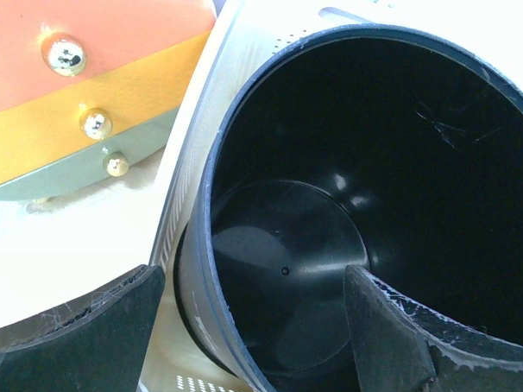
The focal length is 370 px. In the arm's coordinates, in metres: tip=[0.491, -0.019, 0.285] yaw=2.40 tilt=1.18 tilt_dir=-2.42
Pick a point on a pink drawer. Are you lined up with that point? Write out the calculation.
Pink drawer: at (29, 78)
Spot straight below the gripper: (199, 310)
Error right in the image: about -0.121 m
Error up in the image: about 0.119 m
Image right, in the arm's axes = (cos(yaw), sin(yaw)) = (cos(2.40), sin(2.40)) = (-0.737, 0.675)
Image up, in the arm's axes = (-sin(yaw), cos(yaw)) = (-0.675, -0.737)
Move = error right * image right + error up * image up = -0.121 * (-0.737, 0.675) + 0.119 * (-0.675, -0.737) = (0.009, -0.169) m
Target = tip + move = (0.491, -0.019) + (0.009, -0.169) = (0.500, -0.188) m
Length of the move = sqrt(0.009^2 + (-0.169)^2) = 0.169 m
Lined up (within 0.02 m)? 0.169 >= 0.02, so no
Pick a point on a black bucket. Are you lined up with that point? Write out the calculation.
Black bucket: at (434, 191)
Spot straight below the gripper: (199, 310)
Error right in the image: about 0.167 m
Error up in the image: about 0.085 m
Image right, in the arm's axes = (cos(yaw), sin(yaw)) = (cos(2.40), sin(2.40)) = (-0.737, 0.675)
Image up, in the arm's axes = (-sin(yaw), cos(yaw)) = (-0.675, -0.737)
Move = error right * image right + error up * image up = 0.167 * (-0.737, 0.675) + 0.085 * (-0.675, -0.737) = (-0.180, 0.050) m
Target = tip + move = (0.491, -0.019) + (-0.180, 0.050) = (0.311, 0.031) m
Length of the move = sqrt((-0.180)^2 + 0.050^2) = 0.187 m
Lined up (within 0.02 m)? 0.187 >= 0.02, so no
